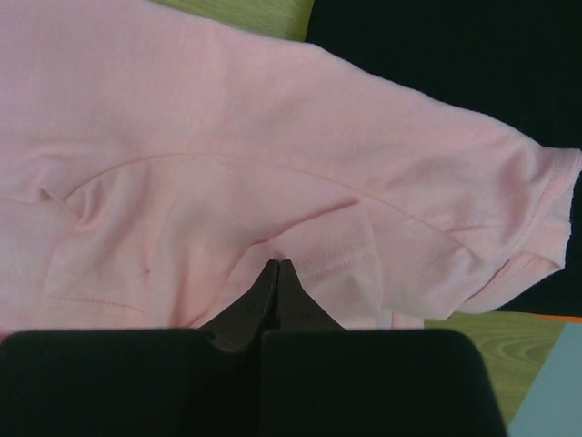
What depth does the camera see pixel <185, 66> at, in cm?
About 15.0 centimetres.
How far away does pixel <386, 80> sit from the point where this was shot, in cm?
Somewhere near 15.4 centimetres.
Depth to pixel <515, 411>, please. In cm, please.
Estimated at 32.1 centimetres.
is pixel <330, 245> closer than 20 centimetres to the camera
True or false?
true
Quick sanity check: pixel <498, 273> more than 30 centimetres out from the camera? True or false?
false
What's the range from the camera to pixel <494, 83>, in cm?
Looks like 17.0 centimetres.
